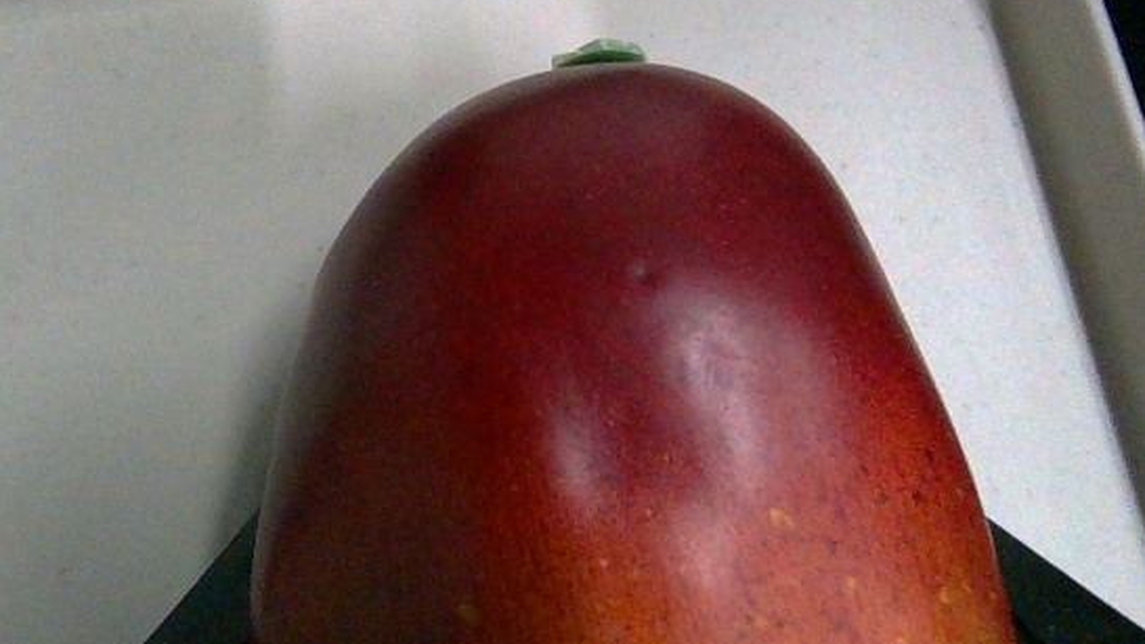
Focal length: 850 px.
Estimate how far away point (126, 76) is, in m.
0.12
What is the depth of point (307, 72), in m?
0.12
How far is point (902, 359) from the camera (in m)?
0.07
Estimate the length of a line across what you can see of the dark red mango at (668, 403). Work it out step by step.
Physical size ~ 5.3 cm
Opposite edges: (292, 403), (942, 403)
Size in pixels = 942 - 292 = 650 px
